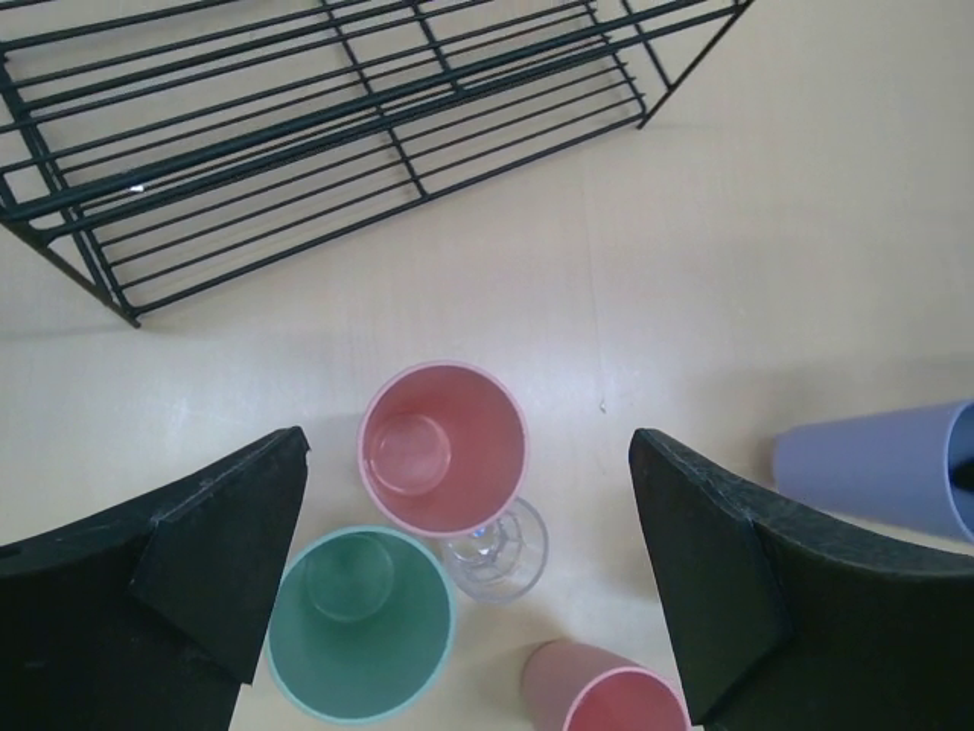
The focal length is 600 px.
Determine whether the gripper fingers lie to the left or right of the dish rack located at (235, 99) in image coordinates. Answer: right
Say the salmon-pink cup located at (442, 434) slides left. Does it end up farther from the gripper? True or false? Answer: true
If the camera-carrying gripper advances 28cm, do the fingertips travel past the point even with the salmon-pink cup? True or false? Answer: true
